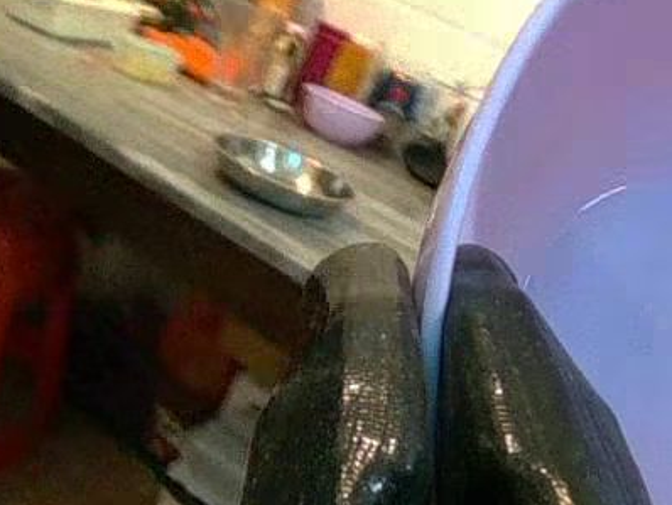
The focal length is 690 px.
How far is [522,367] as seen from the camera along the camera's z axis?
0.213 ft

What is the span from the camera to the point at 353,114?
3.498ft

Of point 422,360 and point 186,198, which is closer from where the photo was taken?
point 422,360

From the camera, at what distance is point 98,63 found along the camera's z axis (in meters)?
0.935

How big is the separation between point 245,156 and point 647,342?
0.650 metres

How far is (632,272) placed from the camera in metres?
0.125

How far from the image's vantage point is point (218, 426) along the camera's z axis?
1.057 metres

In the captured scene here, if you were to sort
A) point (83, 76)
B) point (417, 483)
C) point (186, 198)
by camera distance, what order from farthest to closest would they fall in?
point (83, 76) → point (186, 198) → point (417, 483)

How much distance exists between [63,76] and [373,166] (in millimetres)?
465

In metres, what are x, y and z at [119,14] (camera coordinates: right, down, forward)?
(-0.324, -0.357, 1.038)

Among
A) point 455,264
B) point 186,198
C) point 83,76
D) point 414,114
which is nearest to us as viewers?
point 455,264

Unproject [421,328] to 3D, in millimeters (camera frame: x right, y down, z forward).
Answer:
(9, 8, 74)

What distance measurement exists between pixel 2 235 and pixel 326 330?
968 mm

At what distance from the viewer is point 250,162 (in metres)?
0.744

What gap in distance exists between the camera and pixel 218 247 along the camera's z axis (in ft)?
1.991

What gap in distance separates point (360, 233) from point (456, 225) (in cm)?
63.3

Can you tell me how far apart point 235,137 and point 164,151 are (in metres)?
0.083

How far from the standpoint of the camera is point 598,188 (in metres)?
0.121

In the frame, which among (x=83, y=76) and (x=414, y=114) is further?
(x=414, y=114)

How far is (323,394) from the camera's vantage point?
0.062m

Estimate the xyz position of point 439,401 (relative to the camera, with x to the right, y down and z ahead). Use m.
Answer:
(0.011, 0.015, 0.069)

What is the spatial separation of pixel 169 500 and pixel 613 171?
38.84 inches
